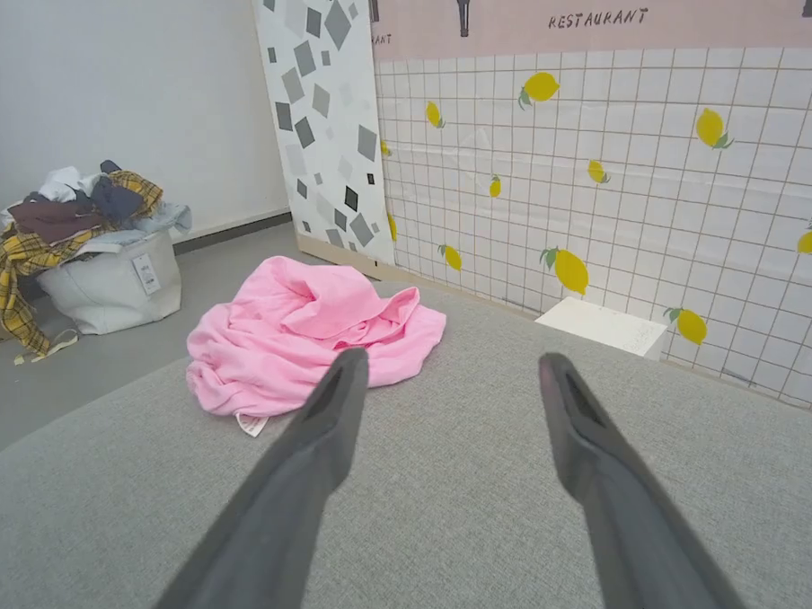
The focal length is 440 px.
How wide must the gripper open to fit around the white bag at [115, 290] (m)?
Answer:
0.24 m
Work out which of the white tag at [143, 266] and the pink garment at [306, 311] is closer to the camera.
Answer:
The pink garment
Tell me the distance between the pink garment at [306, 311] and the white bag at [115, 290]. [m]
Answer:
1.18 m
